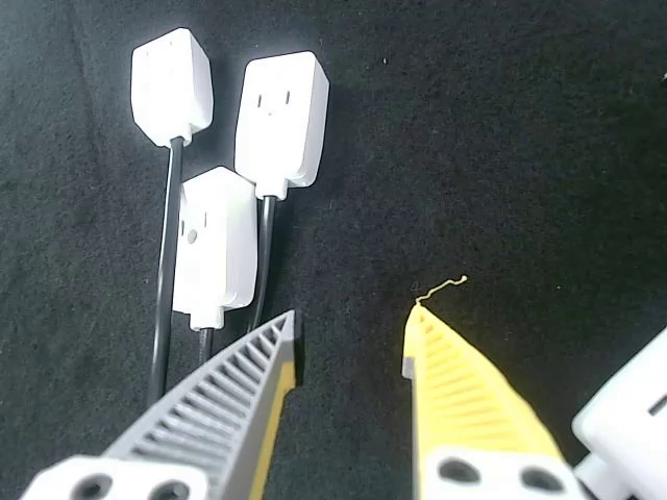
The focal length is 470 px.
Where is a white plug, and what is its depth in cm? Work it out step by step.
Pixel: (286, 88)
Edges: (273, 195), (288, 54)
Size in pixels = √((288 - 273)² + (195 - 54)²) = 142 px
True size ≈ 5.4 cm
Depth = focal length × true size / size in pixels = 470 × 5.4 / 142 = 17.9 cm
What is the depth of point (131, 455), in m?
0.08
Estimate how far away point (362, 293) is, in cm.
16.3
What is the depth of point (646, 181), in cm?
14.7
